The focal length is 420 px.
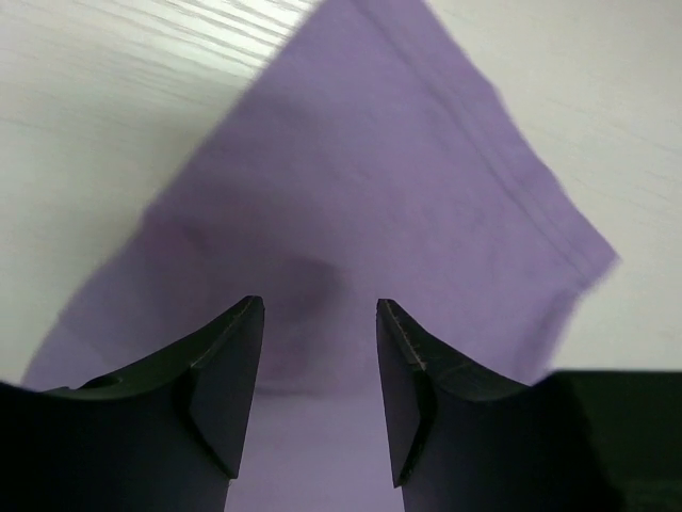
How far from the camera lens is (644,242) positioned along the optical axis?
228 mm

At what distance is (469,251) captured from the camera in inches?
7.91

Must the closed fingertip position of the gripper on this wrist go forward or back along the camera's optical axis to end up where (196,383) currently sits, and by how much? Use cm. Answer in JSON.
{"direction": "back", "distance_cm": 6.9}

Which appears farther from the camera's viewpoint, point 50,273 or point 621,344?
point 621,344

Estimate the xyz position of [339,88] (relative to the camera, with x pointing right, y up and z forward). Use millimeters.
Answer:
(2, 66, 160)

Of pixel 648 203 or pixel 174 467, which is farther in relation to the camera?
pixel 648 203

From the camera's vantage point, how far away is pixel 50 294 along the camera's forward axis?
164 millimetres

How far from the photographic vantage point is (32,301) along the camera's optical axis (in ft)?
0.537

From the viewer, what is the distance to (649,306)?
24.9cm

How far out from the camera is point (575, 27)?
0.173m

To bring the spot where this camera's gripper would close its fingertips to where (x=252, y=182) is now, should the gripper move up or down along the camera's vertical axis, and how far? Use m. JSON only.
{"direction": "up", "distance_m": 0.047}

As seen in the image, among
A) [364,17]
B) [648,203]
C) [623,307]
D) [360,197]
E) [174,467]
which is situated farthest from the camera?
[623,307]

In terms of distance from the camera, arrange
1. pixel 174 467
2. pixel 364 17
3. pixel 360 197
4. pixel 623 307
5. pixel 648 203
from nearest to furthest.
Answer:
pixel 174 467 < pixel 364 17 < pixel 360 197 < pixel 648 203 < pixel 623 307

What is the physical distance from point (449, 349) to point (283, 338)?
0.112 m

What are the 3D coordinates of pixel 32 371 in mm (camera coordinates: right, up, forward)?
(-126, -47, 174)

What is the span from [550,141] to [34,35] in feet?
0.672

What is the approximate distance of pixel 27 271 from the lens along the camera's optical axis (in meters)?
0.159

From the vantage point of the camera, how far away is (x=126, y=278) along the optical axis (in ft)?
0.555

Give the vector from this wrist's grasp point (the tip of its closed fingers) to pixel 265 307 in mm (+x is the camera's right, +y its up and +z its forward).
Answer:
(-25, -5, 38)

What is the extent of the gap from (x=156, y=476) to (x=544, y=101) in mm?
197

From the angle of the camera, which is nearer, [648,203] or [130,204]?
[130,204]

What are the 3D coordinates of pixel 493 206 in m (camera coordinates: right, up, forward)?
(0.075, 0.025, 0.196)

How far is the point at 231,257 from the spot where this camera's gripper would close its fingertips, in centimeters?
4.9

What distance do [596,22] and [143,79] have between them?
183 millimetres

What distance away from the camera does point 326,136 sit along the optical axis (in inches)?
6.52

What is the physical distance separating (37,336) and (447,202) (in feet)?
0.599

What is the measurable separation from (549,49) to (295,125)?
11.2 cm
